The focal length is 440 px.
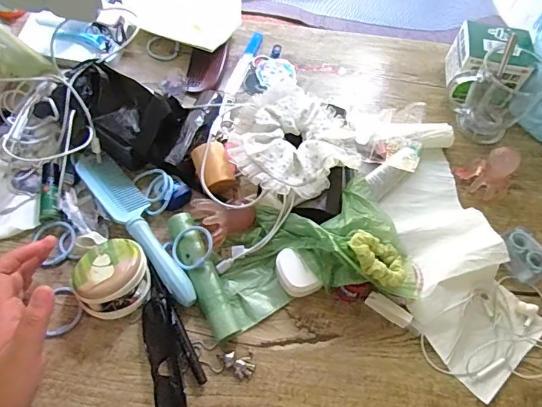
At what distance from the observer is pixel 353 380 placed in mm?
425

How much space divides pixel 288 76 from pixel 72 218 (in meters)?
0.343

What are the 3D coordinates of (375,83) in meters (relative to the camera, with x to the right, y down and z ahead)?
(0.151, -0.173, 0.631)

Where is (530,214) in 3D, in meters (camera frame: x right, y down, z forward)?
(0.317, 0.013, 0.534)

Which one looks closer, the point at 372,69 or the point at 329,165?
the point at 329,165

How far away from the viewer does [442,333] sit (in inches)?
17.30

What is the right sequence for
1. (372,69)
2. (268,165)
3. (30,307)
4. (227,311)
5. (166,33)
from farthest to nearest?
(372,69) → (166,33) → (268,165) → (227,311) → (30,307)

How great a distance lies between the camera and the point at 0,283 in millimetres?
363

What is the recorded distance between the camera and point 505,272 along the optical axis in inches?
19.19

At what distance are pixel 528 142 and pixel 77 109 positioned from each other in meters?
0.575

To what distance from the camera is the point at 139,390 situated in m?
0.407

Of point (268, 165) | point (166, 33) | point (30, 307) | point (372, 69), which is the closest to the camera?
point (30, 307)

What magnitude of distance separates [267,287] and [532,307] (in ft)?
0.917

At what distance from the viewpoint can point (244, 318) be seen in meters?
0.447

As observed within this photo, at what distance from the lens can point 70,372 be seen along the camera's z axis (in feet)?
1.354

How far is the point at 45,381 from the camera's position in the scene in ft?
1.335

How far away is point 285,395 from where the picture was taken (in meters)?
0.414

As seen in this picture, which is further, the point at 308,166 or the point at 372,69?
the point at 372,69

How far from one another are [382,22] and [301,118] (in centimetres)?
62.8

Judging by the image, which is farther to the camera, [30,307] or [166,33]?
[166,33]

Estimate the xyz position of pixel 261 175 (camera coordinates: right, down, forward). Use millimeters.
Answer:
(-10, -30, 468)

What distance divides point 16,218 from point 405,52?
1.879ft

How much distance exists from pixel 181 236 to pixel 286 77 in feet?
0.946
